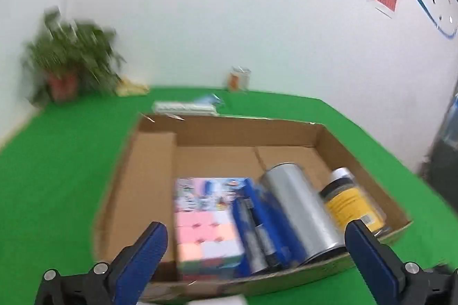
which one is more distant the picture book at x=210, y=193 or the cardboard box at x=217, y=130 the cardboard box
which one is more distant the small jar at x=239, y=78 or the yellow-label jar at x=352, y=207 the small jar
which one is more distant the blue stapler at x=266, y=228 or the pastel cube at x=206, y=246 the blue stapler
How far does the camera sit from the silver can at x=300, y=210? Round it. about 26 cm
